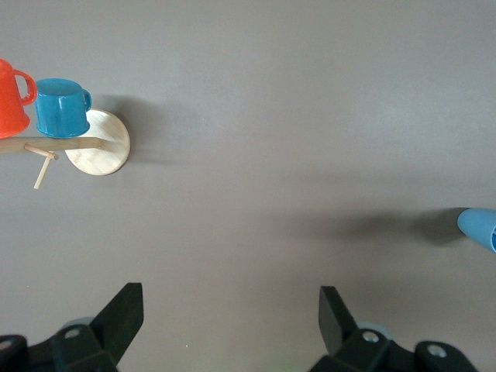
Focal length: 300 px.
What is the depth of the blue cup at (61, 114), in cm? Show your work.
True size ≈ 8.9 cm
Edges: (60, 138), (64, 79)
Size in the image = sqrt((64 - 60)^2 + (138 - 79)^2) = 59 px
Distance = focal length * true size / size in the image = 300 * 8.9 / 59 = 45.3 cm
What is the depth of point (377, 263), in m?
0.63
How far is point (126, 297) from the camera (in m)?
0.14
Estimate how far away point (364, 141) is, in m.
0.59
